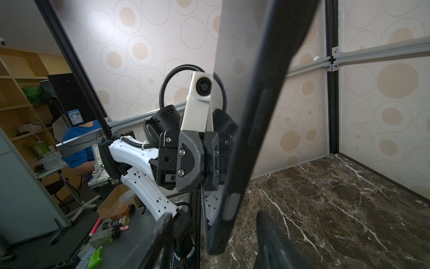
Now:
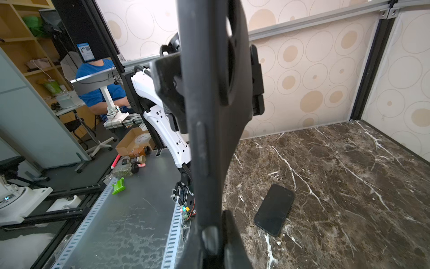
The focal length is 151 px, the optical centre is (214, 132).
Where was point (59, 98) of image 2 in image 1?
[45, 160]
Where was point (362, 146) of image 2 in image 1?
[346, 180]
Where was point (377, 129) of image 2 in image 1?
[355, 161]
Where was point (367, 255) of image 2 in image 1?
out of view
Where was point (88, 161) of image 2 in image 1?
[66, 227]
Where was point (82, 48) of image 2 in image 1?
[72, 114]
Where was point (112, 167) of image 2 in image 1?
[91, 234]
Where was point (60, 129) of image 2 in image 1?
[39, 193]
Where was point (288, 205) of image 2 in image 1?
hidden
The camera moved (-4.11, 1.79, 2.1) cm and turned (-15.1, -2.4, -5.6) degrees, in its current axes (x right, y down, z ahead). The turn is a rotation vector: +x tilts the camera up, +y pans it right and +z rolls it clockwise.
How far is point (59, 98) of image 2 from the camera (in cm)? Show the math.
Match in image 1: (45, 160)
Lens distortion: small
Corrected for the turn = (45, 160) rotated by (15.1, 2.4, 5.6) degrees = (59, 104)
Shift in y = 104 - 98 = 6 px, too small to triangulate
Depth ≈ 200.3 cm
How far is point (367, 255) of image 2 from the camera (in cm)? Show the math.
Match in image 1: out of view, so can't triangulate
Depth ≈ 34.4 cm
